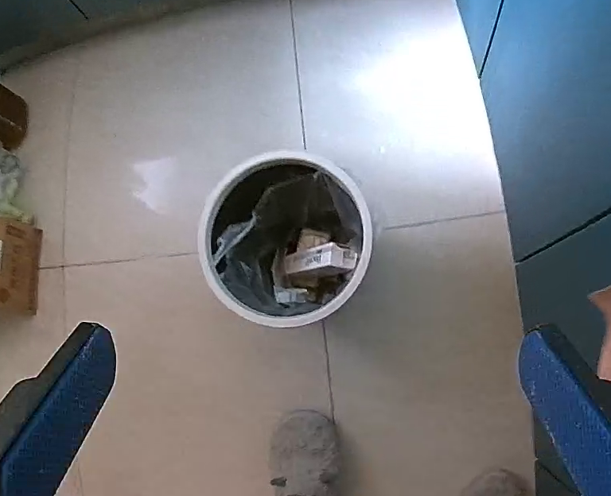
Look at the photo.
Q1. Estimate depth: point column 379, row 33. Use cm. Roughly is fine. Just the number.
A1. 97

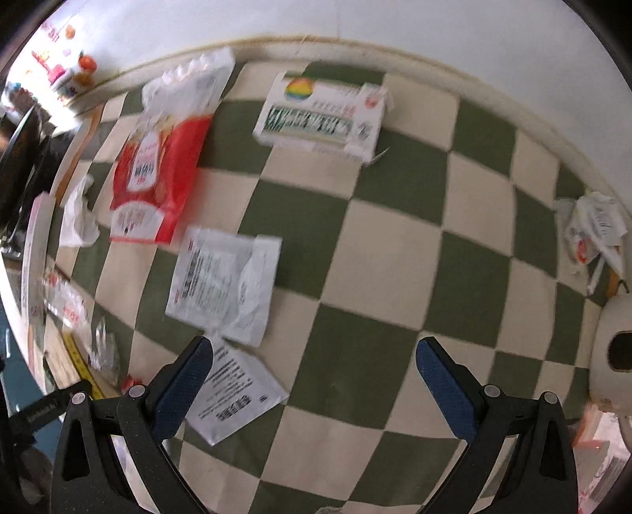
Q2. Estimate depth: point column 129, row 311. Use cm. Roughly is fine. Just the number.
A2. 17

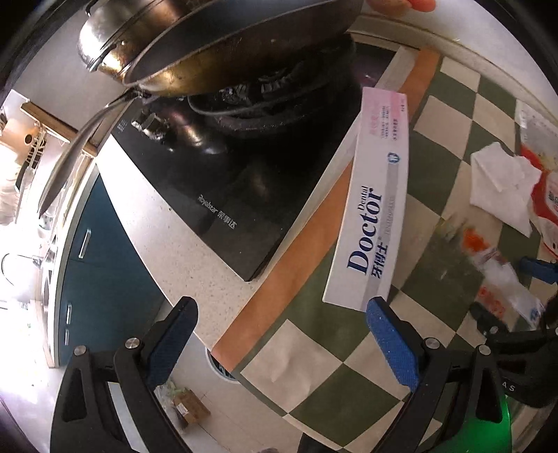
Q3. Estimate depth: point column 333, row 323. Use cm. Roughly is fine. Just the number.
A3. 17

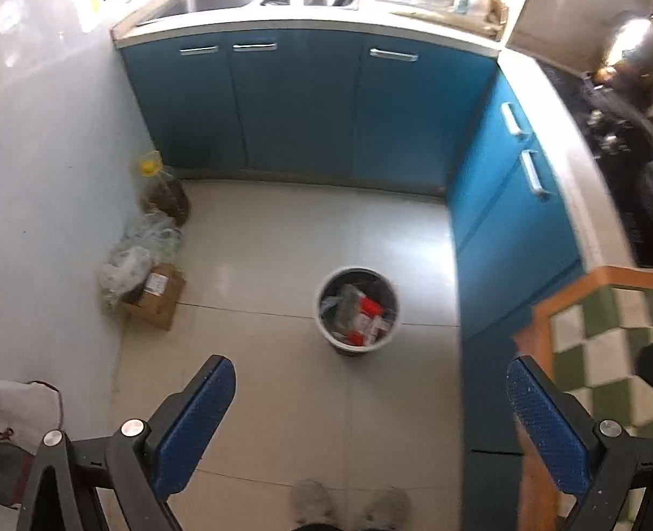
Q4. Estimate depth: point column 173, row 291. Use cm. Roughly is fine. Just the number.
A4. 111

